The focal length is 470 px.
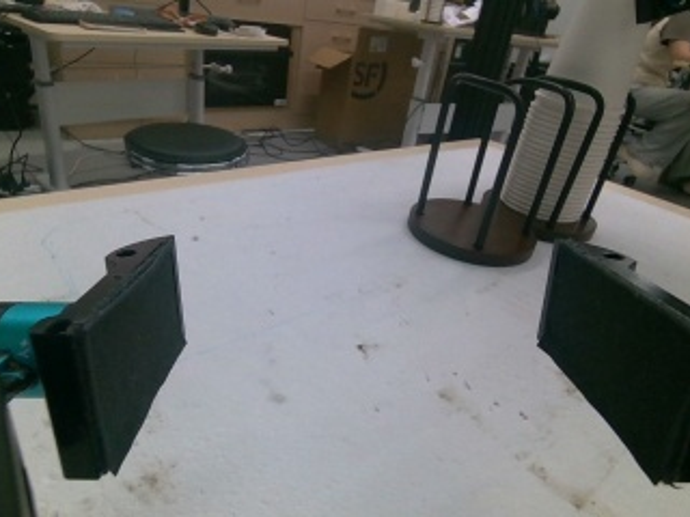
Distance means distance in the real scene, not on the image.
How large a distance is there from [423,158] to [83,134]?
7.562 feet

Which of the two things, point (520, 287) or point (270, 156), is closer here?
point (520, 287)

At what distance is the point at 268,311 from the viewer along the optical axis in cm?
27.7

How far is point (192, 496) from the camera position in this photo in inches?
6.74

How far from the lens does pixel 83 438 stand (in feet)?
0.217

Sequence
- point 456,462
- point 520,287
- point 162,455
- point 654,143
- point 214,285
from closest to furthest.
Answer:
point 162,455
point 456,462
point 214,285
point 520,287
point 654,143

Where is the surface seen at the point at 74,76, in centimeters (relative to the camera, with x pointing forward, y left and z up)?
(178.8, 107.4, 72.3)

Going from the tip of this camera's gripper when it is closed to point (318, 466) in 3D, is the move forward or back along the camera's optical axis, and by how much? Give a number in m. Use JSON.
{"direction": "forward", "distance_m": 0.078}

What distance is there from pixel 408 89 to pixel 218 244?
263.5 cm

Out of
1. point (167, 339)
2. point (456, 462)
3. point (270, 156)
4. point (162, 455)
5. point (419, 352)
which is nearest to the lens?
point (167, 339)

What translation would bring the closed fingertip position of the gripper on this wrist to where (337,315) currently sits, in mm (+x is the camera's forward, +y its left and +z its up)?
(171, 8, -27)

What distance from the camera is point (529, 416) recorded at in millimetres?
236

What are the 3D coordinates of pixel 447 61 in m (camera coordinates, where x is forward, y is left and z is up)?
(2.619, -0.563, 1.093)

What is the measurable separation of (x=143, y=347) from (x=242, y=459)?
0.126 metres

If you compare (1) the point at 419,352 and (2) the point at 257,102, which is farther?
(2) the point at 257,102

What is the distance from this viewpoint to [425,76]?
2397 mm

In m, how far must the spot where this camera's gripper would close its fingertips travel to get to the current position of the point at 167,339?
0.046

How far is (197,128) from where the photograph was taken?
1322 mm

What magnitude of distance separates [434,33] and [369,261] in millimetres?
2271

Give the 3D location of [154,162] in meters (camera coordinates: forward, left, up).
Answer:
(1.115, 0.466, 0.234)

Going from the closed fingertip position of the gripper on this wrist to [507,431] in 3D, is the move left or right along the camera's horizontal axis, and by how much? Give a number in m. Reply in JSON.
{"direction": "right", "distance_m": 0.074}

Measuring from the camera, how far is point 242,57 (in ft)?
8.832

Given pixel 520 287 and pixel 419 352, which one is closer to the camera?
pixel 419 352

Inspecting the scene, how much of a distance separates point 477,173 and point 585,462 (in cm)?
27.9

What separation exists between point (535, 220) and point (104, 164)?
214.1 cm

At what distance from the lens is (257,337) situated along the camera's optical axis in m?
0.256

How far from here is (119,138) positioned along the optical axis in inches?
97.02
